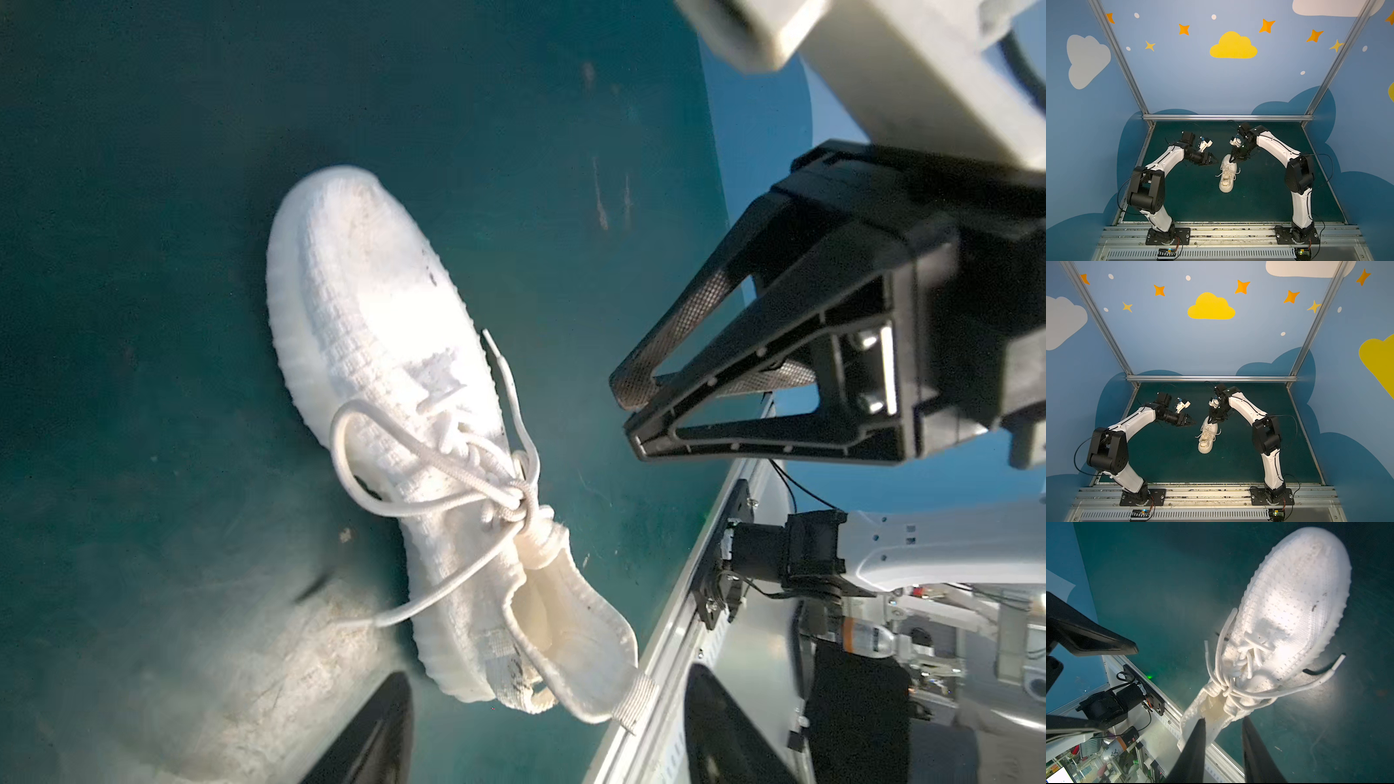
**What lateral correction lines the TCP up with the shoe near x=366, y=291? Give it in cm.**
left 7.2

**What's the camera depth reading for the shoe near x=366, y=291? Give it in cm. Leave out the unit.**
17.8

